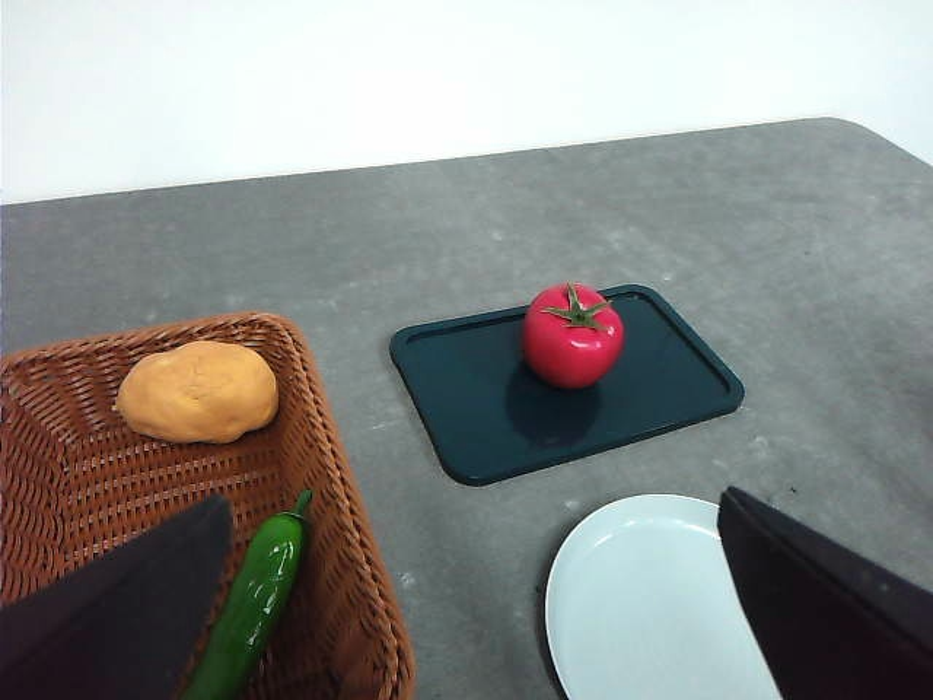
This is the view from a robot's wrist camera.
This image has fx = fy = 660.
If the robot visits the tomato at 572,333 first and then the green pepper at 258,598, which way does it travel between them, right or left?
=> Left.
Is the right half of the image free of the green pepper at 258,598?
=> Yes.
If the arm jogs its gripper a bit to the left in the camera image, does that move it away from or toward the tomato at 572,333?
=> Away from.
